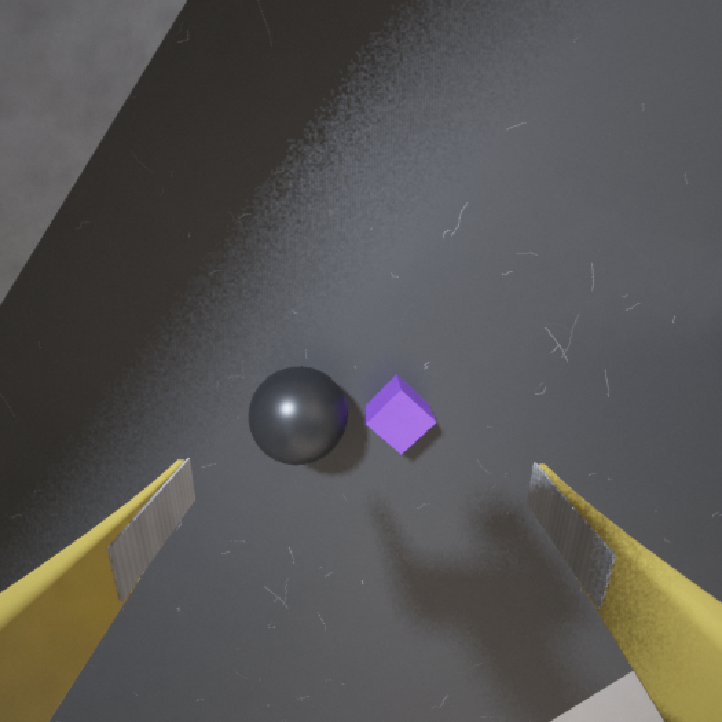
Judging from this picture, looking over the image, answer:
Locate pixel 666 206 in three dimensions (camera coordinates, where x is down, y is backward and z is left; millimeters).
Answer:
(-101, -237, -201)

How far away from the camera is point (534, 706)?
1.193 ft

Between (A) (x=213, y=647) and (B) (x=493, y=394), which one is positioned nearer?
(B) (x=493, y=394)

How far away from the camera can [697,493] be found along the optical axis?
294mm

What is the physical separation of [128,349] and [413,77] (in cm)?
26.7

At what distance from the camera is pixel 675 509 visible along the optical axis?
0.299 metres

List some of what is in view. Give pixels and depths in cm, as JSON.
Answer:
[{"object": "ball", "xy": [297, 416], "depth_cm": 21.1}, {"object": "block", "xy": [399, 414], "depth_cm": 24.2}]

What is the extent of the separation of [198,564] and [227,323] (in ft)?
0.741

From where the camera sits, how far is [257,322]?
0.856 ft

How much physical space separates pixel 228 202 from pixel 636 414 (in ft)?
1.107

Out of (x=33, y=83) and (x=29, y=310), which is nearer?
(x=29, y=310)

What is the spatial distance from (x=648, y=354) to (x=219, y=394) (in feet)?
1.061

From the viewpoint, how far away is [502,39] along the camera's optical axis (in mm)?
215

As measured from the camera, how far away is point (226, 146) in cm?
23.1

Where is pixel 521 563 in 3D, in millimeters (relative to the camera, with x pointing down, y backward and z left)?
(181, -315, -144)

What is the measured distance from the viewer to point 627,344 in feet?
0.859

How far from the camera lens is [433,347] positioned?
10.40 inches

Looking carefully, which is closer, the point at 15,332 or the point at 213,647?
the point at 15,332
